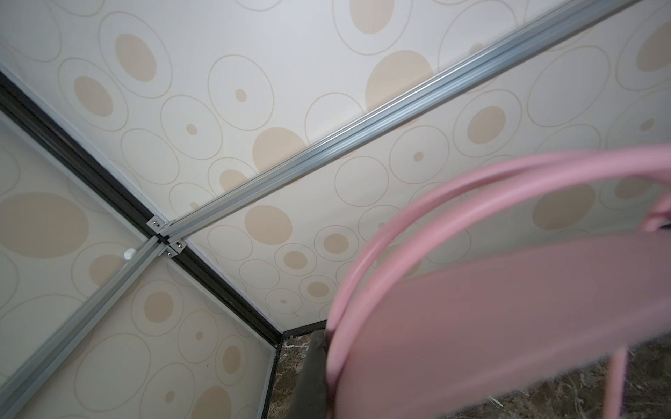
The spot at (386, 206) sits 18.9 in from the camera.
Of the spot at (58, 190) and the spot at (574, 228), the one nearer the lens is the spot at (58, 190).
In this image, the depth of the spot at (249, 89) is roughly 14.6 in.
